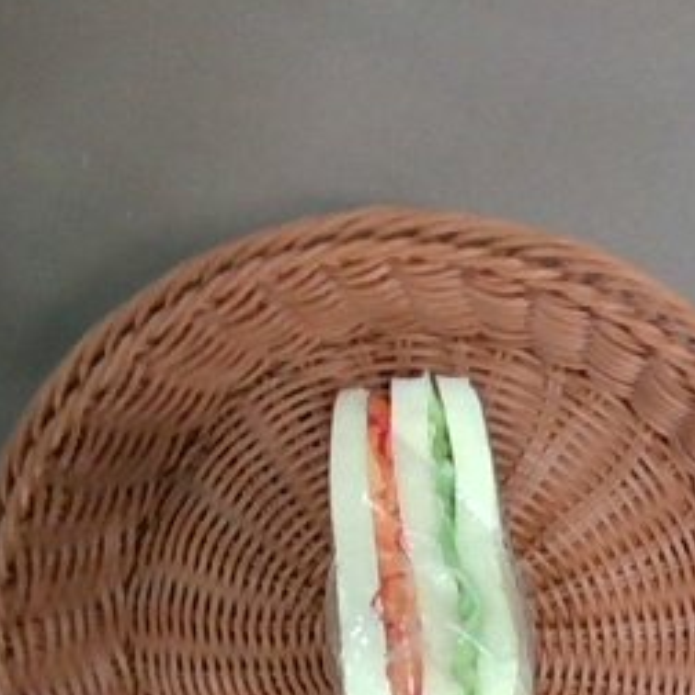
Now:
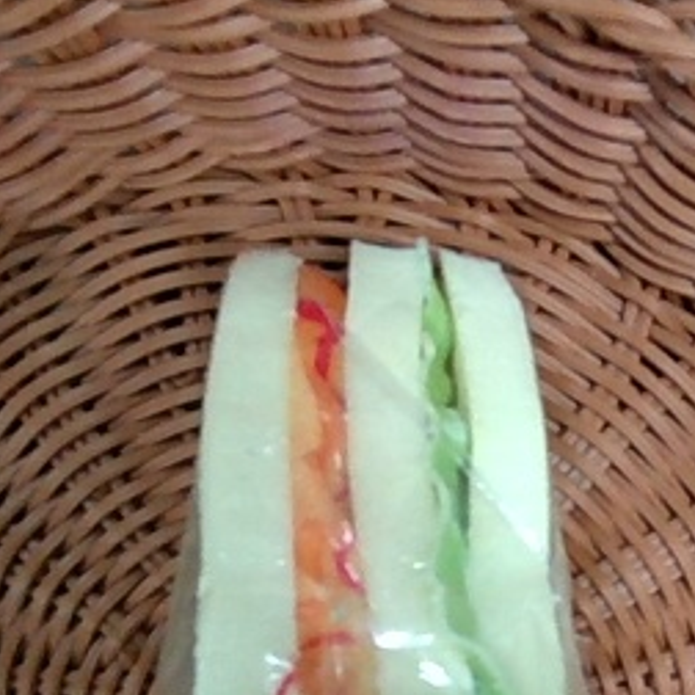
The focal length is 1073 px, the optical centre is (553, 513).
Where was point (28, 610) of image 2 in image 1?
[260, 591]
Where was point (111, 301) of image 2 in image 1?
[277, 424]
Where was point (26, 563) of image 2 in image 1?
[255, 567]
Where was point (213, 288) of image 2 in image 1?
[327, 409]
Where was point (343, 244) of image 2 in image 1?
[388, 376]
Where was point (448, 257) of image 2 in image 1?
[440, 378]
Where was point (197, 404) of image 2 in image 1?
[327, 472]
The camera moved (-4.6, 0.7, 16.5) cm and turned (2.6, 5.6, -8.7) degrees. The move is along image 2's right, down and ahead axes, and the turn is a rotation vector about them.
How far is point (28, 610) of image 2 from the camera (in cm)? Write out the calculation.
In image 1: (260, 591)
Lens distortion: small
Without the rotation = (260, 591) rotated by (-2.6, -5.6, 8.7) degrees = (130, 588)
Disparity in x = 130 − 28 = 102 px
Pixels from centre = 130 − 553 = -423 px
Depth = (focal length × move right − pixels from centre × move ahead) / disparity = (1073 × (-4.6) − (-423) × 16.5) / 102 = (-4935.8 − (-6979.5)) / 102 = 2043.7 / 102 = 20.0 cm
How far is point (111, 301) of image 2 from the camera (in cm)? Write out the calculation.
In image 1: (277, 424)
Lens distortion: small
Without the rotation = (277, 424) rotated by (-2.6, -5.6, 8.7) degrees = (177, 421)
Disparity in y = 421 − 301 = 120 px
Pixels from centre = 421 − 513 = -92 px
Depth = (focal length × move down − pixels from centre × move ahead) / disparity = (1073 × 0.7 − (-92) × 16.5) / 120 = (751.1 − (-1518)) / 120 = 2269.1 / 120 = 18.9 cm
